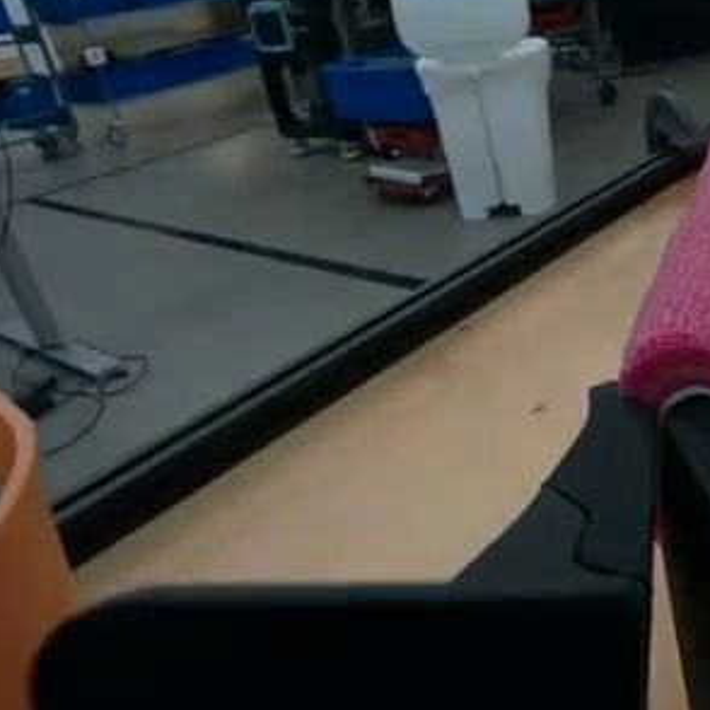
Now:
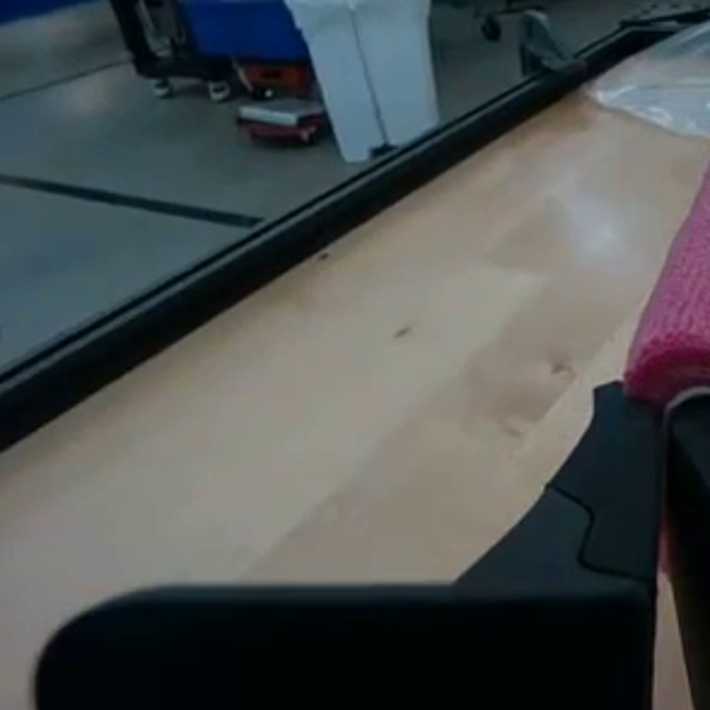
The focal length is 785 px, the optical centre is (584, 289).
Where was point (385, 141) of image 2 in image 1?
[502, 201]
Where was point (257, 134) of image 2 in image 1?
[383, 191]
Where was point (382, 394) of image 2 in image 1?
[522, 470]
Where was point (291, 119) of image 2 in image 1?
[415, 178]
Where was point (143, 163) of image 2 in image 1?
[281, 216]
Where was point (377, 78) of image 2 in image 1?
[498, 140]
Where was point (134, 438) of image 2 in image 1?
[294, 498]
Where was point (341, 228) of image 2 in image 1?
[480, 300]
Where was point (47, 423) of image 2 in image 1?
[217, 479]
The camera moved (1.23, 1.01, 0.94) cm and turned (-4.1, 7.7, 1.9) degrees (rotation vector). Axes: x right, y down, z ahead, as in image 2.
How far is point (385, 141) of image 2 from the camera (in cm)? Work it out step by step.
Match in image 1: (502, 201)
Lens distortion: small
Corrected for the turn = (502, 201) rotated by (4.1, -7.7, -1.9) degrees = (388, 145)
Parallax in y = 145 - 141 = 4 px, too small to triangulate
Depth ≈ 274.7 cm
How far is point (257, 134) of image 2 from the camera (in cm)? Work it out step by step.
Match in image 1: (383, 191)
Lens distortion: small
Corrected for the turn = (383, 191) rotated by (4.1, -7.7, -1.9) degrees = (258, 136)
Parallax in y = 136 - 134 = 2 px, too small to triangulate
Depth ≈ 302.4 cm
